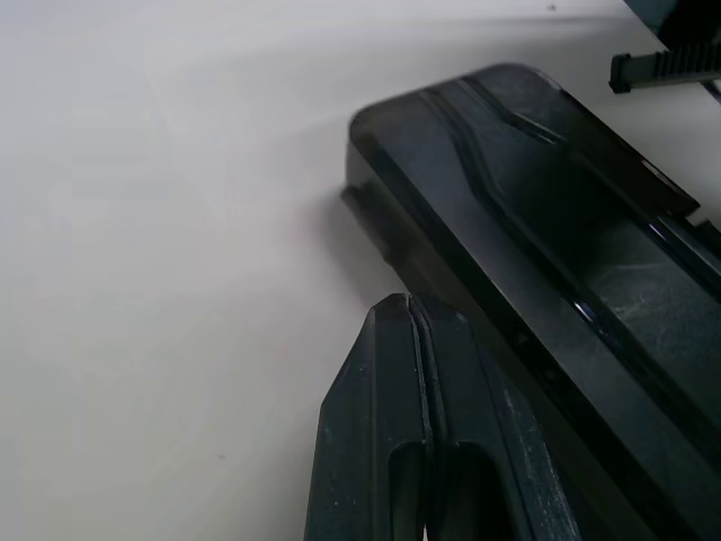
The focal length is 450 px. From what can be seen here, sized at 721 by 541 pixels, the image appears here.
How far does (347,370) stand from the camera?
67 mm

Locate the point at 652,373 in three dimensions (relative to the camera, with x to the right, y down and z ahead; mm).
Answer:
(58, 20, 88)

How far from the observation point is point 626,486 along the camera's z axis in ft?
0.263

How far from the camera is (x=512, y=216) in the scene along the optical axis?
107 millimetres

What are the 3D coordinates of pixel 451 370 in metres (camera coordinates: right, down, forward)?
(0.013, 0.014, 0.066)

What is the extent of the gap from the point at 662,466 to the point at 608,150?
0.276ft

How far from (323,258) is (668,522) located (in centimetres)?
9.7

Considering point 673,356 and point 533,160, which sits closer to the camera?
point 673,356

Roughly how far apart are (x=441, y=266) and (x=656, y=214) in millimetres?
58

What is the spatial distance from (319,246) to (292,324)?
26 mm

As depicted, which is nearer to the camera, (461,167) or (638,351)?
(638,351)

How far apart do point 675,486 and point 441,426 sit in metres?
0.053

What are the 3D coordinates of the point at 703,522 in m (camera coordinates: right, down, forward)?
(0.060, 0.043, 0.078)

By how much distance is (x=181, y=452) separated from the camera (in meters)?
0.102

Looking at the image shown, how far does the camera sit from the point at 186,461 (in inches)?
3.96

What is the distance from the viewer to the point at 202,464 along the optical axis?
0.101m

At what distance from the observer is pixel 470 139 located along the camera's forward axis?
0.122 m

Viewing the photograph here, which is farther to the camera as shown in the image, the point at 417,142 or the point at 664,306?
the point at 417,142

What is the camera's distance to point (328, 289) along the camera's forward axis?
4.96 inches

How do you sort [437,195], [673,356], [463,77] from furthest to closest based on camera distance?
[463,77] → [437,195] → [673,356]

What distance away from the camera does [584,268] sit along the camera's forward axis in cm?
10.1

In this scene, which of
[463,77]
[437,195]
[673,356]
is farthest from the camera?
[463,77]
